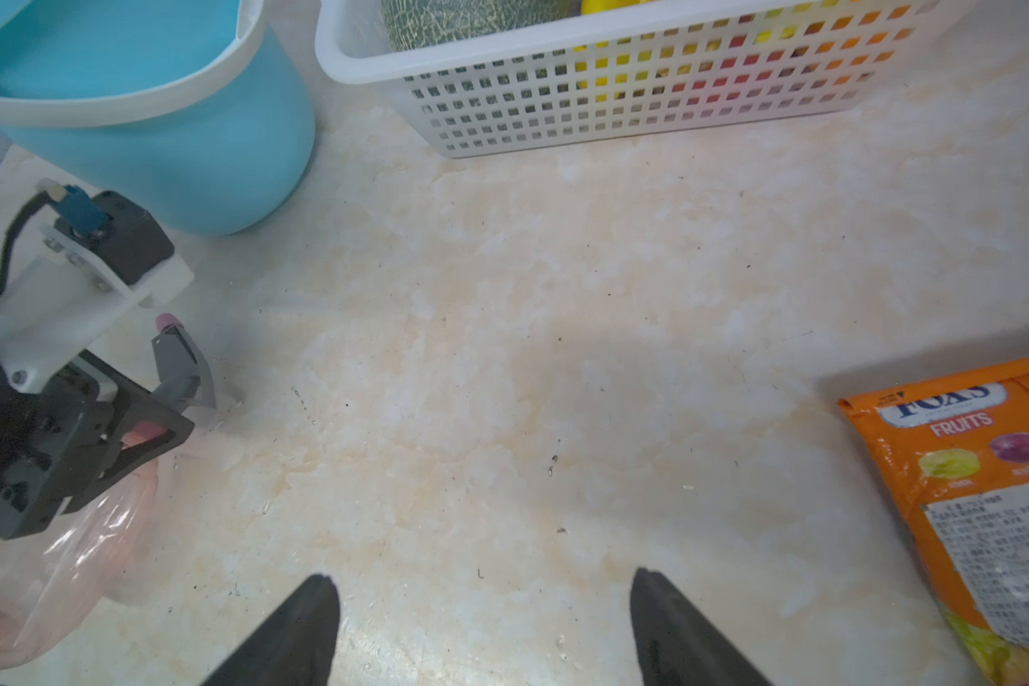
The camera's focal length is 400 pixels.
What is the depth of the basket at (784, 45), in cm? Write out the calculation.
Physical span: about 30.3 cm
Opposite edges: (321, 66), (904, 66)
Span in pixels = 904 - 321 = 583 px
Distance from the camera = focal length * physical span / span in pixels = 400 * 30.3 / 583 = 20.8 cm
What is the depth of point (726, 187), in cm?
24.7
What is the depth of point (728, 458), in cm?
20.8
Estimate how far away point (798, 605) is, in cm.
18.5
